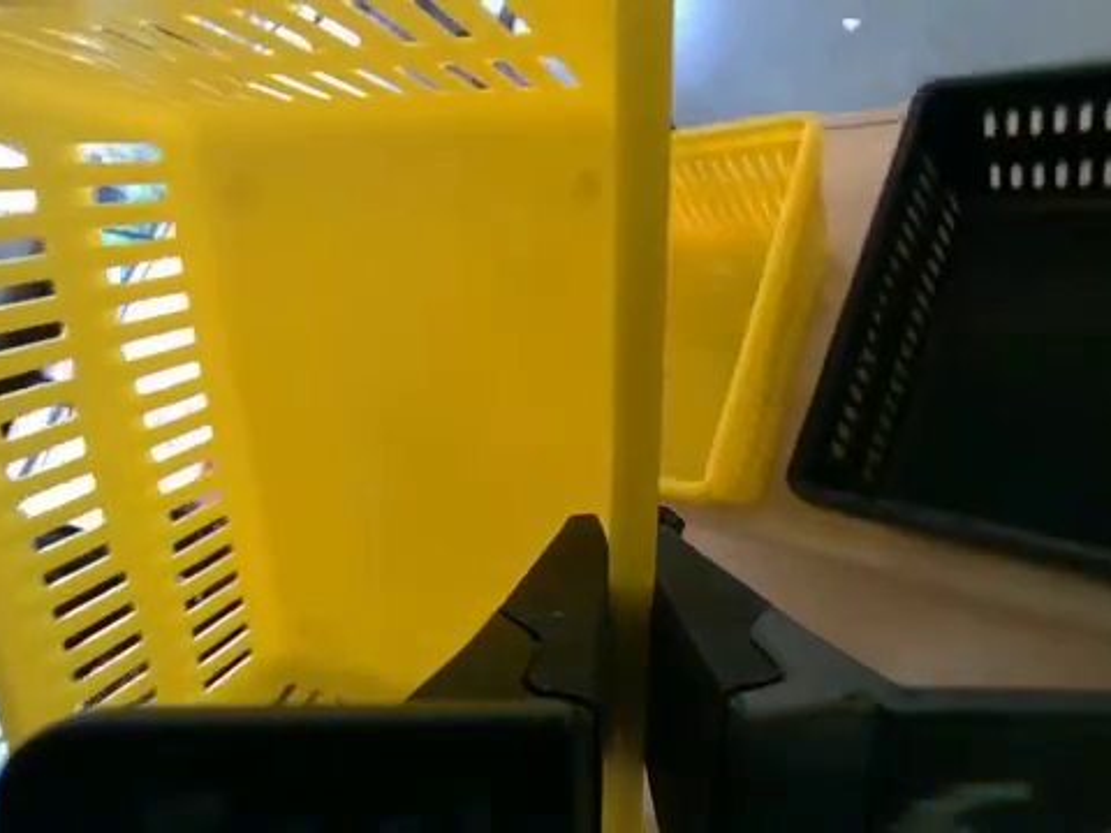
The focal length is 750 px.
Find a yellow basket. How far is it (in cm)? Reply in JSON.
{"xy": [741, 269], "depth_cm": 38.7}
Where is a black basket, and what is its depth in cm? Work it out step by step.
Pixel: (1040, 415)
Edge pixels: (1028, 72), (1028, 551)
Size in pixels = 551 - 72 = 479 px
True size ~ 19.1 cm
Distance = focal length * true size / size in pixels = 750 * 19.1 / 479 = 29.9 cm
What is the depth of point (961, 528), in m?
0.281
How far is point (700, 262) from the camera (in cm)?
40.1
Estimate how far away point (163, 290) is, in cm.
19.7
